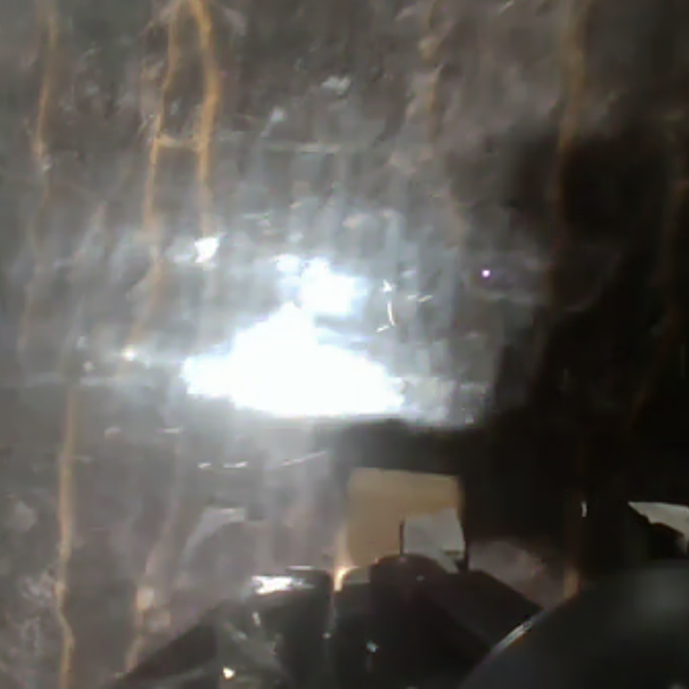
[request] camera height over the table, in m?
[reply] 0.264
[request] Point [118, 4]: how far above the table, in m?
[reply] 0.000
